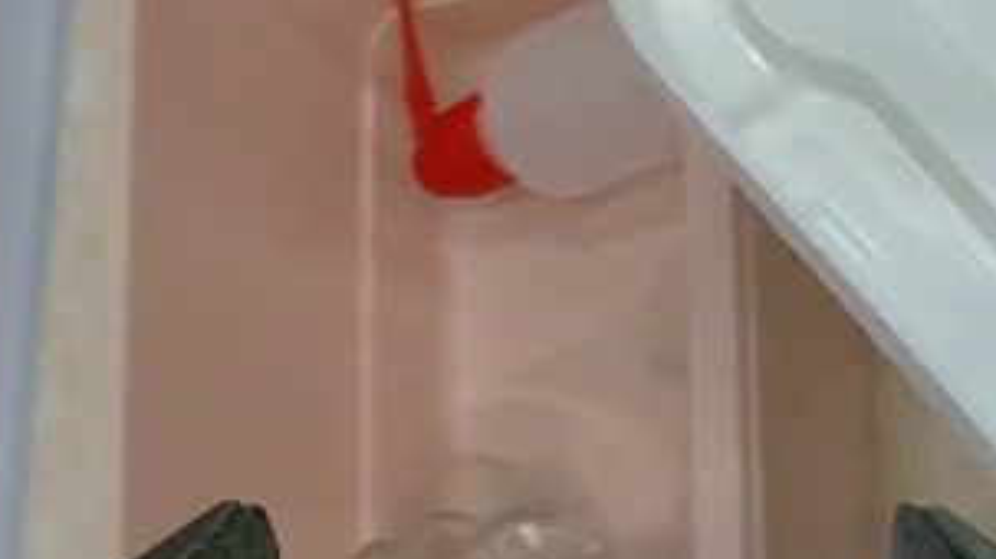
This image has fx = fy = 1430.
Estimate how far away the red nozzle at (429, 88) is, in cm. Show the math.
Actual size ≈ 7.4 cm
Endpoints: (395, 4), (472, 196)
Size in pixels = √((472 − 395)² + (196 − 4)²) = 207 px
Depth = focal length × actual size / size in pixels = 1430 × 7.4 / 207 = 51.1 cm
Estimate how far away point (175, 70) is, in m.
0.45
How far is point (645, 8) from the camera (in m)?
0.24
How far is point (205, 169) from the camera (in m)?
0.46
